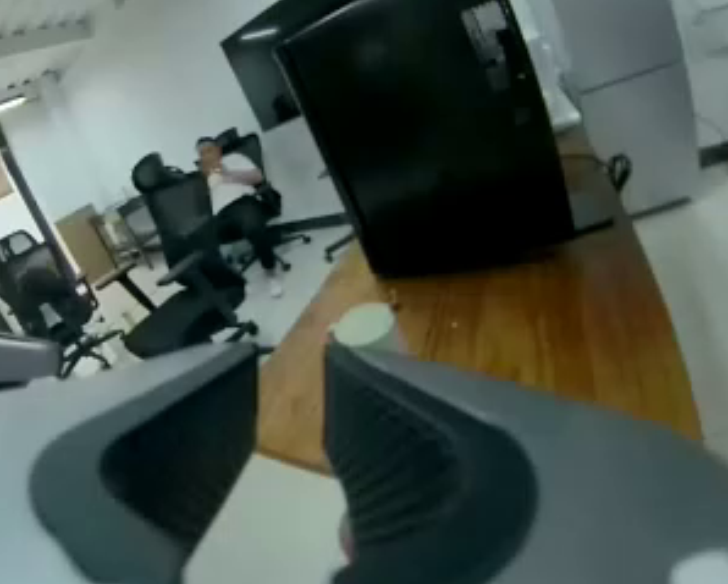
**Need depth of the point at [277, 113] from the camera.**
approximately 2121 millimetres

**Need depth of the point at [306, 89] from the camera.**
approximately 534 millimetres

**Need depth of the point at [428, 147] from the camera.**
approximately 542 millimetres

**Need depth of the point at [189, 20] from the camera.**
approximately 2145 millimetres

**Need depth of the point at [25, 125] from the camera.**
approximately 3277 millimetres

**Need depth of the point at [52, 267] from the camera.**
approximately 1921 millimetres

